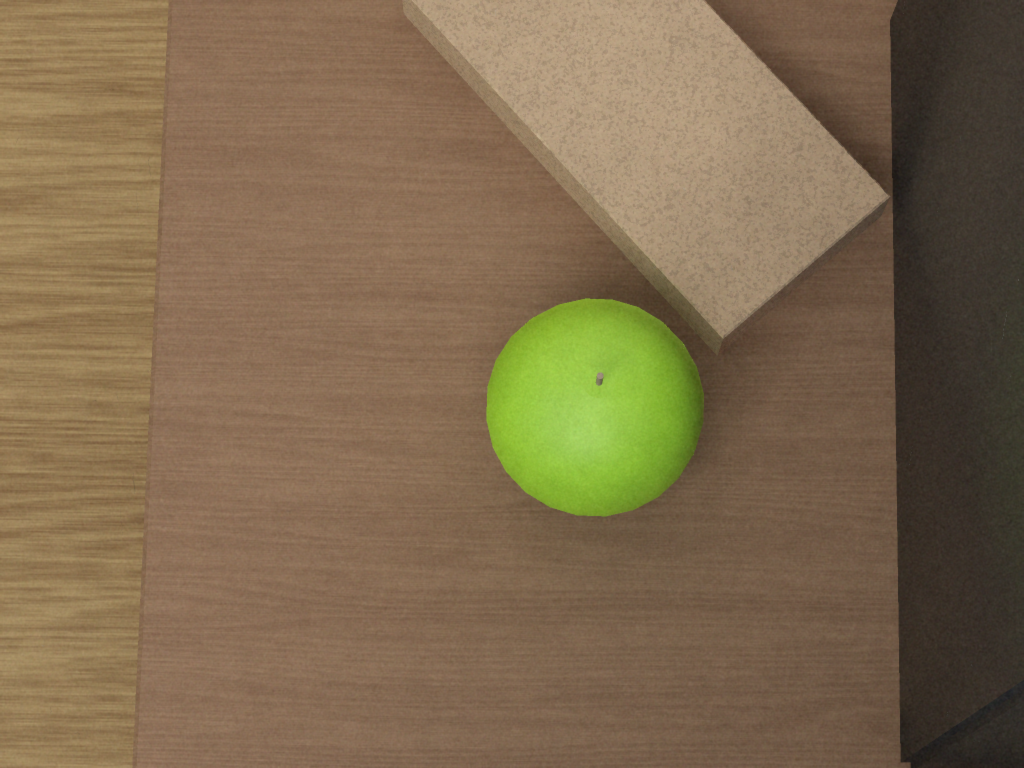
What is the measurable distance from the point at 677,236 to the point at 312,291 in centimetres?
14.9

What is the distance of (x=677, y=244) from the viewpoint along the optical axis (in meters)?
1.018

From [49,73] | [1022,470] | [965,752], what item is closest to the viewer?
[1022,470]

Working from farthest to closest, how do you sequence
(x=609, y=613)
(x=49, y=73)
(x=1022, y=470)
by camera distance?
(x=49, y=73) > (x=609, y=613) > (x=1022, y=470)

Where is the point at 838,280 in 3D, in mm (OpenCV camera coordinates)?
(132, -42, 1043)

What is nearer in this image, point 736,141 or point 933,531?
point 933,531

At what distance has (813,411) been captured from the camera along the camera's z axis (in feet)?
3.379

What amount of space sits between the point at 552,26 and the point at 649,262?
4.15 inches

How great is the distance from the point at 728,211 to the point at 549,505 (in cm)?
14.1

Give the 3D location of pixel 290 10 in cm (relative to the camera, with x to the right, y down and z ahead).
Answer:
(-9.2, -15.5, 107.0)

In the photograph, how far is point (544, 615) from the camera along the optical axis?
3.308 feet

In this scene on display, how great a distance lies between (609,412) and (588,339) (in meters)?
0.029

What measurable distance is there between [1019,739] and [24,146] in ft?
3.254

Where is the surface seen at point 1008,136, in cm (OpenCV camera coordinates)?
(15.6, -7.8, 81.1)

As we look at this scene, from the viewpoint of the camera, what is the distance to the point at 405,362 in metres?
1.033

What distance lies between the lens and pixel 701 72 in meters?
1.036

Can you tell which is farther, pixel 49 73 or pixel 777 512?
pixel 49 73

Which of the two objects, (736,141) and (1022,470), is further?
(736,141)

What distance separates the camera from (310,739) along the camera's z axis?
99.6 centimetres

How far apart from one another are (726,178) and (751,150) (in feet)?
0.051

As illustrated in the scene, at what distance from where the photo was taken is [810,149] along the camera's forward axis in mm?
1028

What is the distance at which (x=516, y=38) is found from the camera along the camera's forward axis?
3.408 ft

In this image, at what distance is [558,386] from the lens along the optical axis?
0.954m
